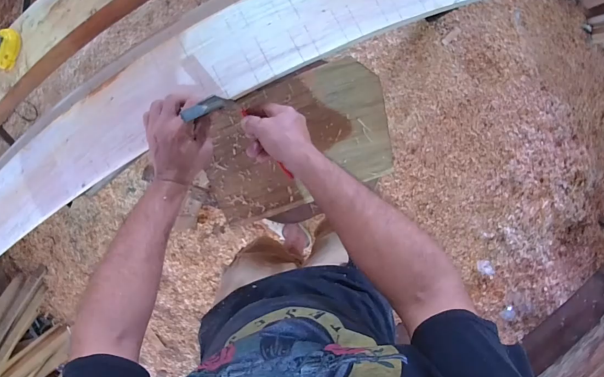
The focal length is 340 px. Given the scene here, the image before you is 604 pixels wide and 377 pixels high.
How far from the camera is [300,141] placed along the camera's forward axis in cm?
45.8

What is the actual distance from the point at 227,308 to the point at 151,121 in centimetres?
34.8

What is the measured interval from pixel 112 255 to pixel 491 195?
1.425 meters

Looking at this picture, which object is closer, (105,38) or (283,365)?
(283,365)

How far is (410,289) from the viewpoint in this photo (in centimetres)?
34.5

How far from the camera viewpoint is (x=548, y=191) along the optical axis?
3.989 feet

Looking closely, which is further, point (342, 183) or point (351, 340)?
point (342, 183)

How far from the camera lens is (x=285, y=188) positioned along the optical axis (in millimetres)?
729

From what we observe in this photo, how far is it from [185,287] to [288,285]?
101.3 cm

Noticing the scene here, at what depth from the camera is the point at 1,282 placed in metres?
1.319

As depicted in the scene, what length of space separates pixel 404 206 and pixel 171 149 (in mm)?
1115

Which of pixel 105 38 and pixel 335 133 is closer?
pixel 335 133

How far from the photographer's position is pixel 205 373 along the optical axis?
0.269 metres

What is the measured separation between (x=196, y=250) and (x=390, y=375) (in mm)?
1274

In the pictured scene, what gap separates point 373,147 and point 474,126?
851 mm

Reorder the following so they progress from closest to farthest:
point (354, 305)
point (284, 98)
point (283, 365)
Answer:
1. point (283, 365)
2. point (354, 305)
3. point (284, 98)

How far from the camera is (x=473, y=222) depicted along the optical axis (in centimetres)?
134.4

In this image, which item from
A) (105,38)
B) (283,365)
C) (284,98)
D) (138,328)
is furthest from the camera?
(105,38)

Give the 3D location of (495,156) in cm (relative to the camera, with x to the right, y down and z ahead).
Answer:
(84.8, -15.1, 129.5)

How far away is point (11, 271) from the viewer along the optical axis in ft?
4.326

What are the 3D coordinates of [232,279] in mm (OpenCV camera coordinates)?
(-143, 189, 672)

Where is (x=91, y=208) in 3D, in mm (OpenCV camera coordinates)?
(-968, 80, 1346)

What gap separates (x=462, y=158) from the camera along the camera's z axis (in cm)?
131.6
